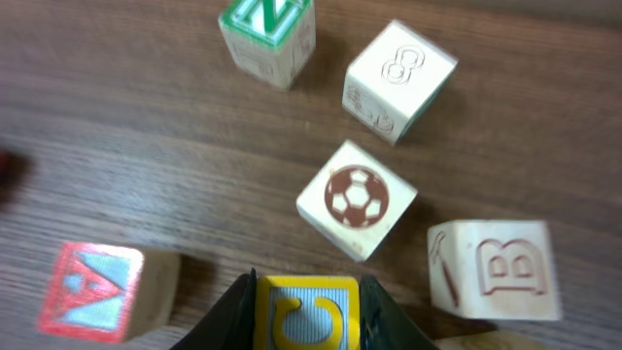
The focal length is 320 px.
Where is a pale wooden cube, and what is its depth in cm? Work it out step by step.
Location: (355, 199)
Opposite edges: (319, 172), (391, 229)
Size in the image = √((391 − 319)² + (229 − 172)²) = 92 px
True size ≈ 3.0 cm
Depth = focal length × true size / size in the image = 320 × 3.0 / 92 = 10.4 cm
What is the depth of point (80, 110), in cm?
15.4
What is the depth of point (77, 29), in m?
0.167
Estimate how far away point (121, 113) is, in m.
0.152
